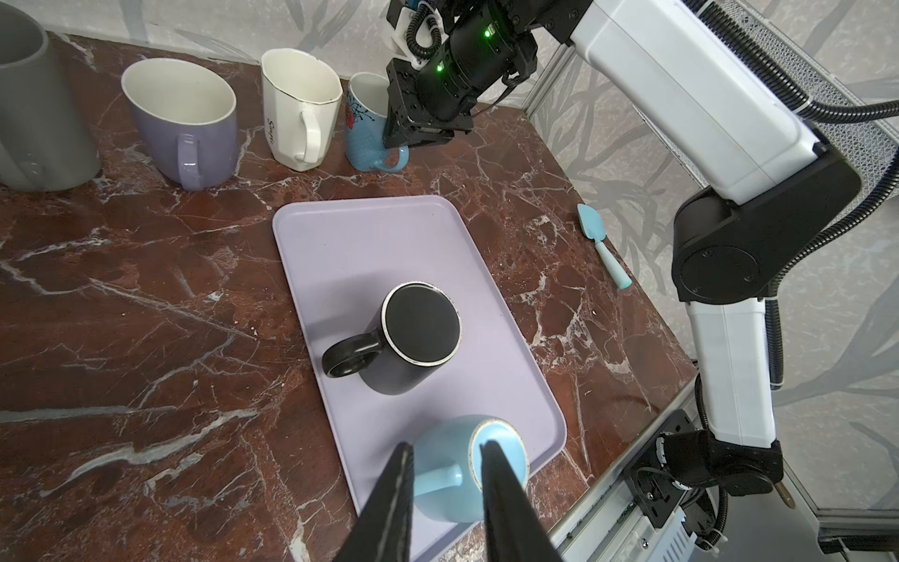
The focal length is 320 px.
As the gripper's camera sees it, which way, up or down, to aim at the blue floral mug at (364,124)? Up
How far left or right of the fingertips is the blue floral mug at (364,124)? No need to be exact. 10 cm to the left
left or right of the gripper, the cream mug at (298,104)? Left
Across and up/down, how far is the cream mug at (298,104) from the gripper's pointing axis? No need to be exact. 16 cm to the left, then 9 cm up
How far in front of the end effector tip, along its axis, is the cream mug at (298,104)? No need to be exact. 32 cm
